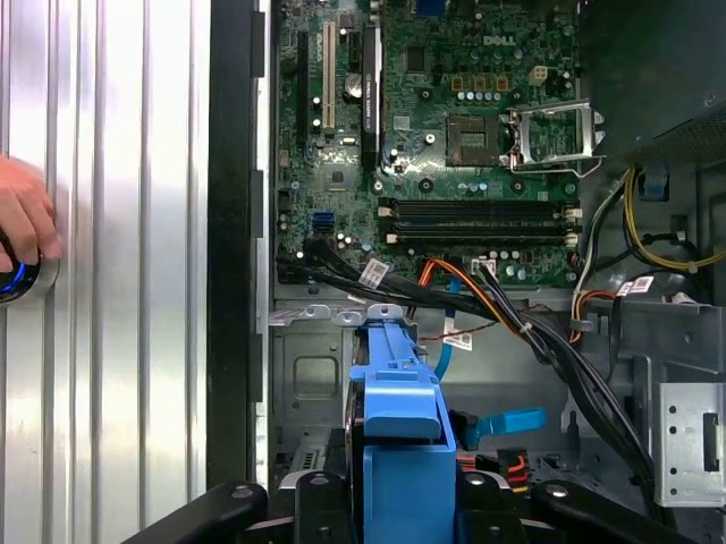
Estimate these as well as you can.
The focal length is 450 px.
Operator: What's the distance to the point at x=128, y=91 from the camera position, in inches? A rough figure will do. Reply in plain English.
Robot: I'd estimate 15 in.
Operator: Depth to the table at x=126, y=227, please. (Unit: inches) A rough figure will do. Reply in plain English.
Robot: The depth is 15 in.
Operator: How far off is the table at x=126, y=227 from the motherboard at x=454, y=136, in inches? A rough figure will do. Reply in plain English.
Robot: About 11 in, straight-line.
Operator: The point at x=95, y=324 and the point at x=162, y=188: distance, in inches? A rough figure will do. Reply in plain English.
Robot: It's about 5 in.
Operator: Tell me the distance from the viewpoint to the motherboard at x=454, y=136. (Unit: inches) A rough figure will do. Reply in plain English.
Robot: I'd say 14 in.
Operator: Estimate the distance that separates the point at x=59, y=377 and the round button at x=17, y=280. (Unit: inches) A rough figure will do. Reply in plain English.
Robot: 3 in
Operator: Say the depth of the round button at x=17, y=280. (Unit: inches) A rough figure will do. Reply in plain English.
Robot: The round button at x=17, y=280 sits about 14 in away.
